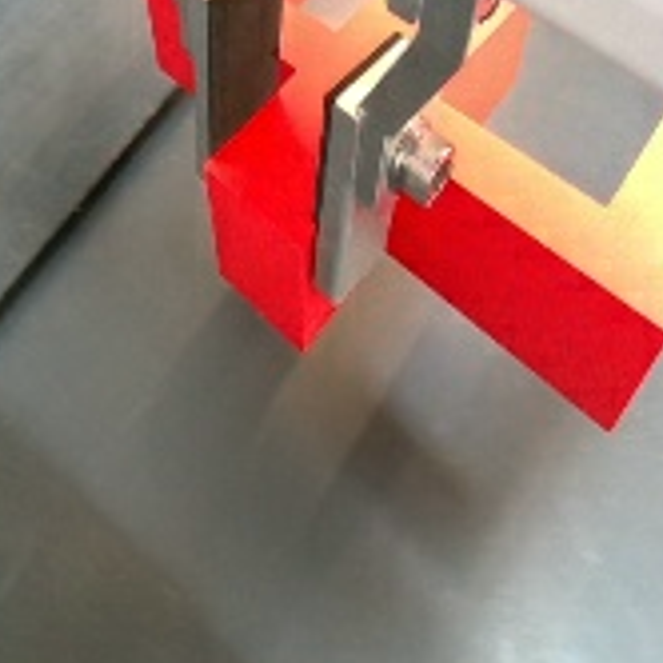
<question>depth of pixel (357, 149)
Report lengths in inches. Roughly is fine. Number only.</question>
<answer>5</answer>
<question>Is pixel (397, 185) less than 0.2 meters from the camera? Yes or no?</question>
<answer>Yes</answer>
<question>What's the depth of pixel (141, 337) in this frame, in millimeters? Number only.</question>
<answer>229</answer>
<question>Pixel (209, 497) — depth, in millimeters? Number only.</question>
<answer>206</answer>
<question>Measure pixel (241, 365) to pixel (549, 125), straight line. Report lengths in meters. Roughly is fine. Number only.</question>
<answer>0.15</answer>
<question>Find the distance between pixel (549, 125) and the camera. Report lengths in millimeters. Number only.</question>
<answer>276</answer>
